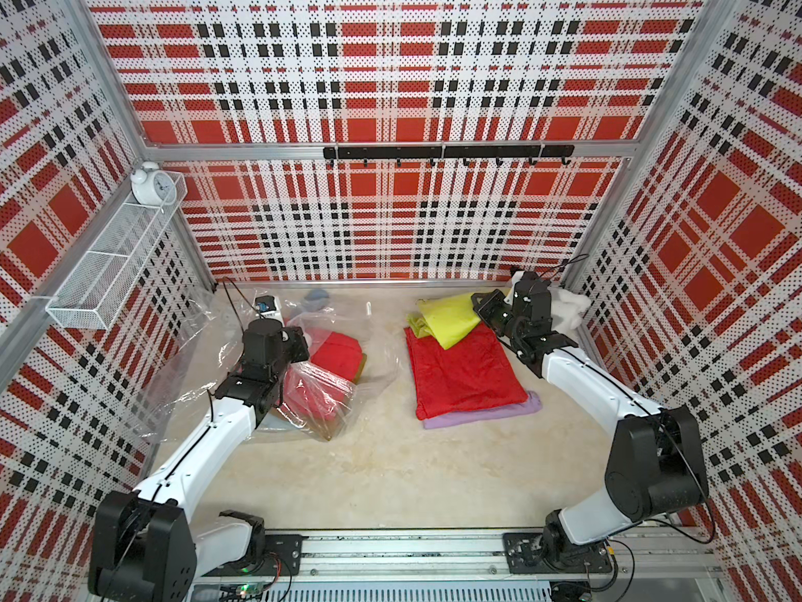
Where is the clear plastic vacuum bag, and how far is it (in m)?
(353, 364), 0.972 m
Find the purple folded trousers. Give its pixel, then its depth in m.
(444, 421), 0.909 m
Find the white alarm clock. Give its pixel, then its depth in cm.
(154, 186), 81.7 cm
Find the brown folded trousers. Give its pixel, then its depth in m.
(328, 431), 0.831 m
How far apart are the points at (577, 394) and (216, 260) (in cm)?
107.2
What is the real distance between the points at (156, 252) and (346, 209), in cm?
52.1
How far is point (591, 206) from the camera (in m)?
1.066
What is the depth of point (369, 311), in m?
0.907
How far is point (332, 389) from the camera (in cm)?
81.2
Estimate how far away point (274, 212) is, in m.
1.080
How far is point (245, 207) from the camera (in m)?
1.062
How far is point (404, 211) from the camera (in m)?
1.090
